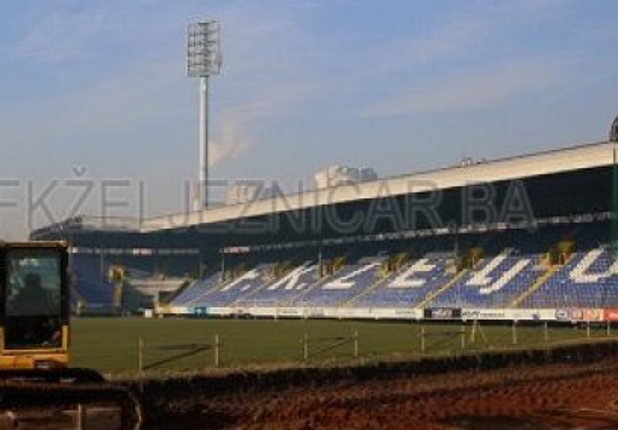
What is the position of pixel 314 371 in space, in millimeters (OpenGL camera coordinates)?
(142, -4464, -25426)

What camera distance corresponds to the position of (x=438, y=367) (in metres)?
28.8

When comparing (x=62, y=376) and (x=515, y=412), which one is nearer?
(x=62, y=376)

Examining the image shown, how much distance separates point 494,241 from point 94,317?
104ft

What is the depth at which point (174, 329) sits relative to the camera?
47379 millimetres

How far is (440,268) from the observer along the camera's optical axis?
209ft

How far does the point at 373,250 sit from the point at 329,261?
13.0ft

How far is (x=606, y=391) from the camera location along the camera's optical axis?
22733 millimetres

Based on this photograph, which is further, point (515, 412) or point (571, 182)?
point (571, 182)

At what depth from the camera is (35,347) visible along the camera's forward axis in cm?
1304

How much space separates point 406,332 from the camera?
4414cm

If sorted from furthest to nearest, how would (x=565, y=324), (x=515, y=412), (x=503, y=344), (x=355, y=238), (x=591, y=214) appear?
(x=355, y=238)
(x=591, y=214)
(x=565, y=324)
(x=503, y=344)
(x=515, y=412)

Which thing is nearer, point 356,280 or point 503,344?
point 503,344

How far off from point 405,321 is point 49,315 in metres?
44.9

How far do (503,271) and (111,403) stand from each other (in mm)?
48263

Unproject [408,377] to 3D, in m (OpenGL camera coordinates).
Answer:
(2.99, -4.92, -27.16)

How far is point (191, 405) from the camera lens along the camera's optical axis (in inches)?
810

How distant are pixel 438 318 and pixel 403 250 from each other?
55.7 ft

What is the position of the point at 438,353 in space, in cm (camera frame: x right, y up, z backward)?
(439, -472, -3059)

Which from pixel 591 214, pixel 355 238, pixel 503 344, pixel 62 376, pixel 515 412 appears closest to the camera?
pixel 62 376

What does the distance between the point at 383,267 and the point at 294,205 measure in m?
8.34

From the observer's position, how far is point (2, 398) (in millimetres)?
12037

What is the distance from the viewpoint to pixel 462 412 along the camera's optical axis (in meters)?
18.5
